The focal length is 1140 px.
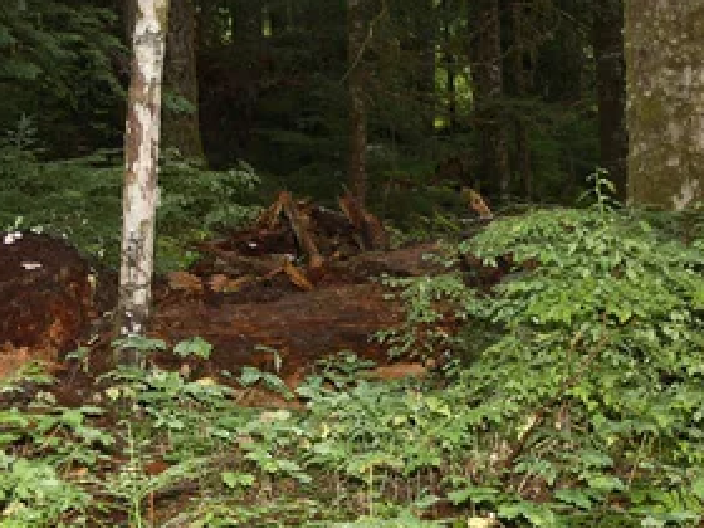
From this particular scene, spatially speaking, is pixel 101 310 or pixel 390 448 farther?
pixel 101 310

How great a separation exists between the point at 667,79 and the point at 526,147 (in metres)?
12.7

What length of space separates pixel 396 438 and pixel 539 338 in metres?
0.73

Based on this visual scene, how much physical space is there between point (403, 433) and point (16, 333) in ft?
9.62

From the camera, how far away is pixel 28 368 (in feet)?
16.3

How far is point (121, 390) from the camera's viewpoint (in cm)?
502

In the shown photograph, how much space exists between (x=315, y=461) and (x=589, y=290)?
4.29 ft

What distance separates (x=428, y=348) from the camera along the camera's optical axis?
21.0 ft

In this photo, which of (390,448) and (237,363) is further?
(237,363)

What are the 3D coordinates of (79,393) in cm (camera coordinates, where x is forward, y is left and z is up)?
(596, 145, -69)

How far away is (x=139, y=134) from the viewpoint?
6380 mm

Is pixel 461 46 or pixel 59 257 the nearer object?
pixel 59 257

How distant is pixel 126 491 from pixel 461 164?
16.2 metres

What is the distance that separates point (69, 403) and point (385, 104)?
11007 millimetres

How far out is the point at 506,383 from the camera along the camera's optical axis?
4726 mm

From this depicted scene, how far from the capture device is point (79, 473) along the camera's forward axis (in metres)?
4.45

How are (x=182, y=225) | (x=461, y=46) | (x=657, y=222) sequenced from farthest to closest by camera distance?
(x=461, y=46), (x=182, y=225), (x=657, y=222)

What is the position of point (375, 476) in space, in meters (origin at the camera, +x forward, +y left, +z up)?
(4.78, -0.10, -0.88)

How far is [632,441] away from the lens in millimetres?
4937

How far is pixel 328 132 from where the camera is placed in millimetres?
18575

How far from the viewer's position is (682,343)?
4.80 meters

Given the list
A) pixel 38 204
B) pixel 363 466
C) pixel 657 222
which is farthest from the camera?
pixel 38 204

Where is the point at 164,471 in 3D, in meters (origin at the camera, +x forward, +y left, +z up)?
(4.68, 0.78, -0.86)
